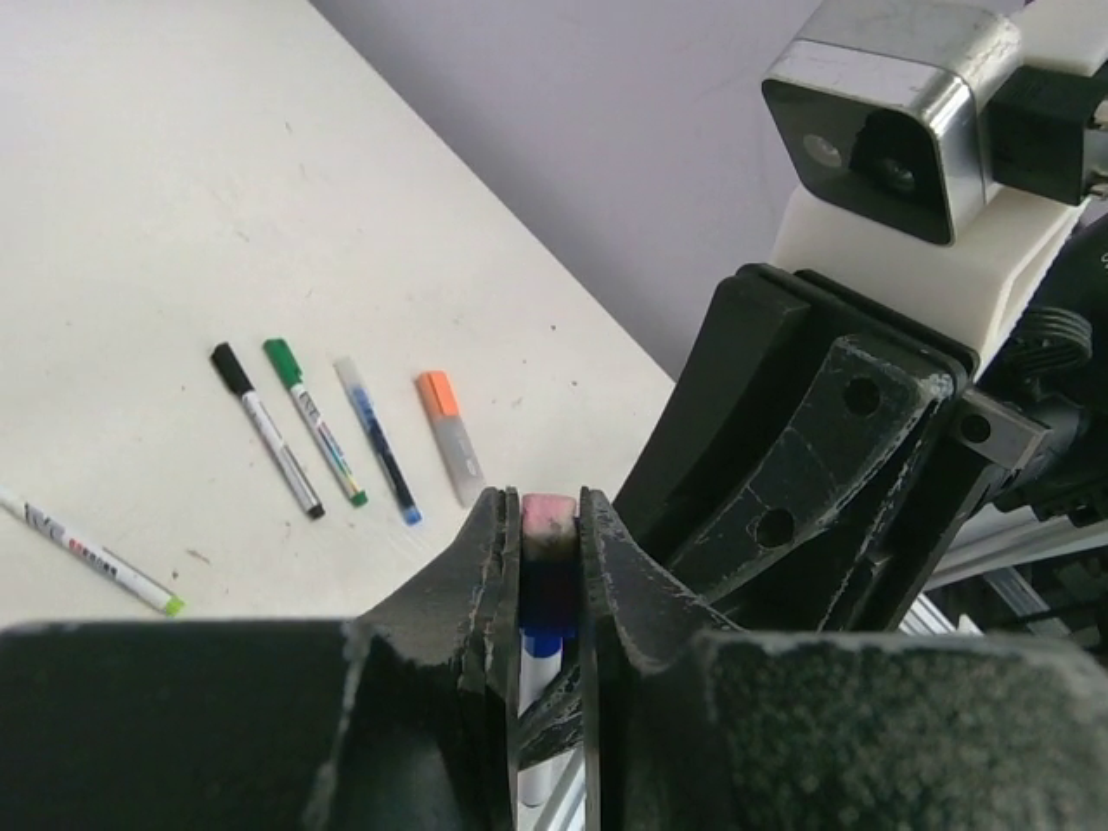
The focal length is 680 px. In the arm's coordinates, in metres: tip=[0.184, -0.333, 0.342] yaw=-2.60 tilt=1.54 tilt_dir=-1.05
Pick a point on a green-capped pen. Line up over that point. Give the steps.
Green-capped pen: at (274, 347)
Going straight down, the gripper lands at: (229, 756)
Offset right in the image ≈ -0.050 m, after correcting for the viewing angle (in raw pixels, the point is right of the landing spot)
Offset up in the image ≈ 0.265 m
Image right, in the arm's axes = (cos(yaw), sin(yaw)) = (cos(-2.60), sin(-2.60)) = (-0.857, -0.516)
Image up, in the arm's axes = (-sin(yaw), cos(yaw)) = (0.516, -0.857)
Move = offset right · image right + offset up · image up = -0.050 · (-0.857, -0.516) + 0.265 · (0.516, -0.857) = (0.180, -0.201) m
Goal = tip + move = (0.184, -0.333) + (0.180, -0.201) = (0.364, -0.534) m
Length of the move = √(0.180² + (-0.201)²) = 0.270 m
Lined up before the move (within 0.02 m)? 0.270 ≥ 0.02, so no
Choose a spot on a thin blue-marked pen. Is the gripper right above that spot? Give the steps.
Thin blue-marked pen: at (348, 373)
Going straight down, the gripper lands at: (229, 756)
Offset right in the image ≈ 0.008 m
Offset up in the image ≈ 0.271 m
Image right, in the arm's axes = (cos(yaw), sin(yaw)) = (cos(-2.60), sin(-2.60)) = (-0.857, -0.516)
Image up, in the arm's axes = (-sin(yaw), cos(yaw)) = (0.516, -0.857)
Move = offset right · image right + offset up · image up = 0.008 · (-0.857, -0.516) + 0.271 · (0.516, -0.857) = (0.133, -0.236) m
Goal = tip + move = (0.184, -0.333) + (0.133, -0.236) = (0.317, -0.569) m
Length of the move = √(0.133² + (-0.236)²) = 0.271 m
Lined up (within 0.02 m)? 0.271 ≥ 0.02, so no
